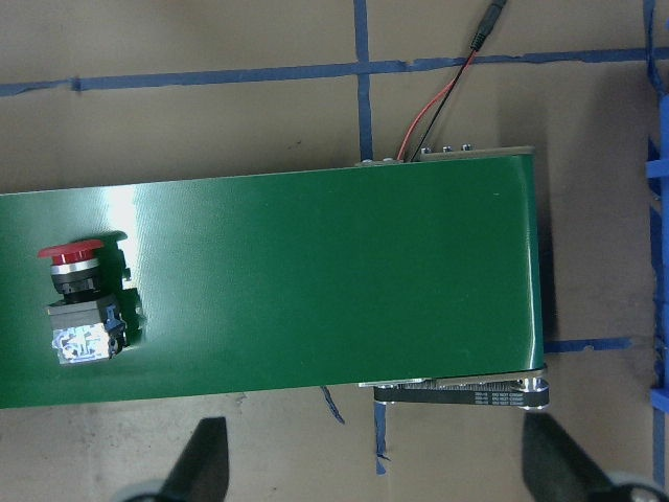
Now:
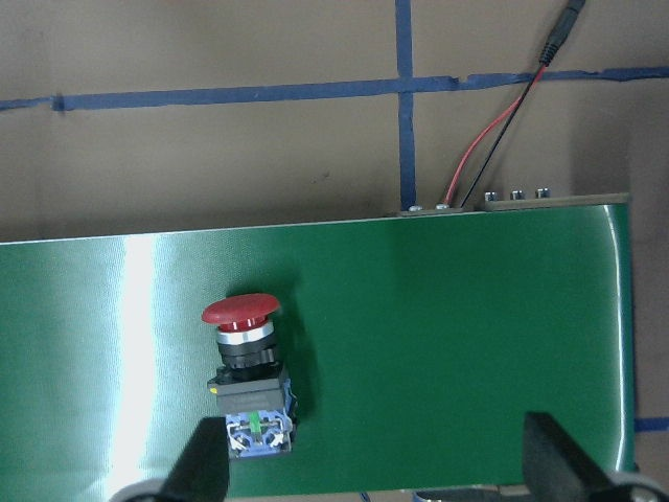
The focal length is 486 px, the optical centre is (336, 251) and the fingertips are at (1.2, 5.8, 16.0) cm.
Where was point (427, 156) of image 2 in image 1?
[381, 125]
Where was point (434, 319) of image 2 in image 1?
[379, 247]
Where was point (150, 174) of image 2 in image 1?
[151, 141]
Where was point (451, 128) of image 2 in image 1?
[400, 102]
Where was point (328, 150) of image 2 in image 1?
[300, 121]
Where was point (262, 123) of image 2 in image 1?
[245, 100]
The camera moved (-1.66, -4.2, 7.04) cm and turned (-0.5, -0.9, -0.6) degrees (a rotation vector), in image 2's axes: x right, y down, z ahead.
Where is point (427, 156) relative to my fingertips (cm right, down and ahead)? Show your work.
Match in image 1: (381, 125)
Lens distortion: small
Corrected for the turn = (381, 125) rotated by (0.5, 0.9, 0.6) degrees = (390, 121)
Shift in x = 390 - 427 = -37 px
Pixels from centre = 390 - 336 = 54 px
Depth = (focal length * move right - pixels from centre * move ahead) / shift = (486 * (-1.66) - 54 * 7.04) / (-37) = (-806.76 - 380.16) / (-37) = -1186.92 / (-37) = 32.1 cm
Right of the camera = (x - centre x) * depth / focal length = (427 - 336) * 32.1 / 486 = 6.0 cm
Down from the camera = (y - centre y) * depth / focal length = (156 - 251) * 32.1 / 486 = -6.3 cm
Offset = (right, down, depth) - fingertips = (6.0, -6.3, 32.1) - (1.2, 5.8, 16.0) = (4.8, -12.1, 16.1) cm
Between the fingers? no
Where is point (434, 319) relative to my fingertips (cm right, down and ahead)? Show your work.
Match in image 1: (379, 247)
Lens distortion: small
Corrected for the turn = (379, 247) rotated by (0.5, 0.9, 0.6) degrees = (387, 243)
Shift in y = 243 - 319 = -76 px
Pixels from centre = 243 - 251 = -8 px
Depth = (focal length * move down - pixels from centre * move ahead) / shift = (486 * (-4.2) - (-8) * 7.04) / (-76) = (-2041.2 - (-56.32)) / (-76) = -1984.88 / (-76) = 26.1 cm
Right of the camera = (x - centre x) * depth / focal length = (434 - 336) * 26.1 / 486 = 5.3 cm
Down from the camera = (y - centre y) * depth / focal length = (319 - 251) * 26.1 / 486 = 3.7 cm
Offset = (right, down, depth) - fingertips = (5.3, 3.7, 26.1) - (1.2, 5.8, 16.0) = (4.1, -2.1, 10.1) cm
Between the fingers? no
